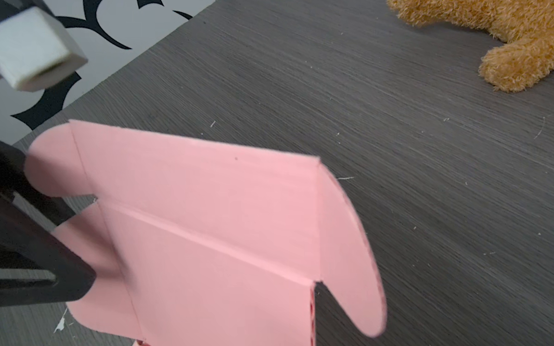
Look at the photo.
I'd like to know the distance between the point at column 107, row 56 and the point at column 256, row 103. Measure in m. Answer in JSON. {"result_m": 0.352}
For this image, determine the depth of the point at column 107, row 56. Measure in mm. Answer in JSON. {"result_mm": 608}
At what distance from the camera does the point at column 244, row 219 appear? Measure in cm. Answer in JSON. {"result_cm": 11.2}
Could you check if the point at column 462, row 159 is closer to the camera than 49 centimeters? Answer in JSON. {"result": true}
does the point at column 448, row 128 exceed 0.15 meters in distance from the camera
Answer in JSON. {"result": true}
